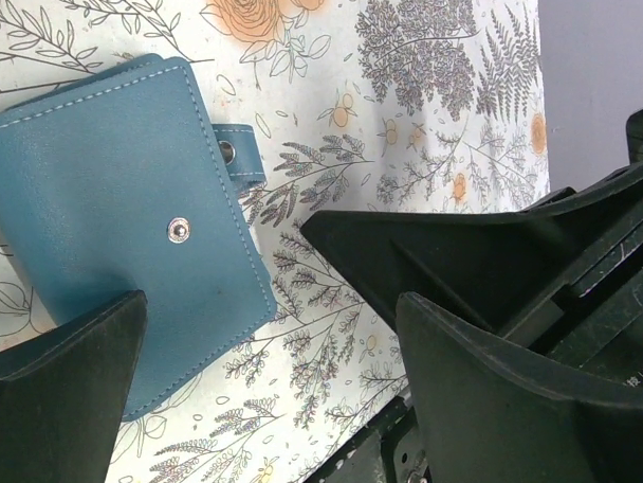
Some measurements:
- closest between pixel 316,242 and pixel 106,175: Pixel 106,175
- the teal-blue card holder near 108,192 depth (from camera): 13.0 cm
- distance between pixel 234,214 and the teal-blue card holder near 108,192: 4.5 cm
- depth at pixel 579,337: 15.7 cm
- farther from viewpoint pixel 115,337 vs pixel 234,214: Pixel 234,214
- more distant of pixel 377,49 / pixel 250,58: Pixel 377,49
